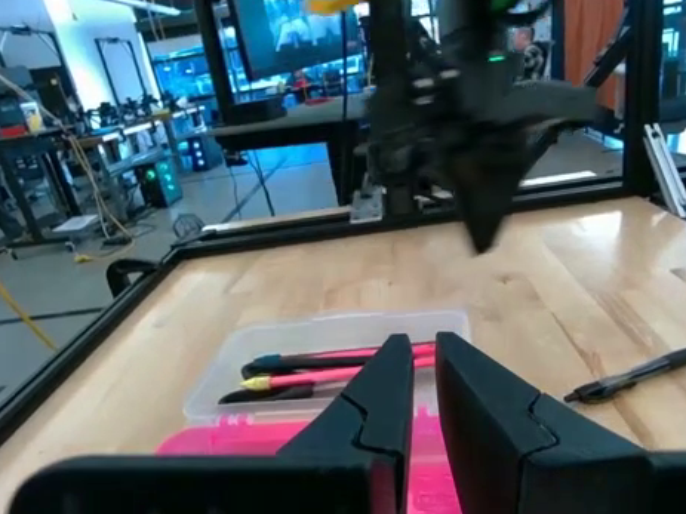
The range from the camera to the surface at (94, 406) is 0.445 m.
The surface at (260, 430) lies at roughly 0.321 m from the camera.
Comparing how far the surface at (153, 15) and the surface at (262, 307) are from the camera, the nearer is the surface at (262, 307).
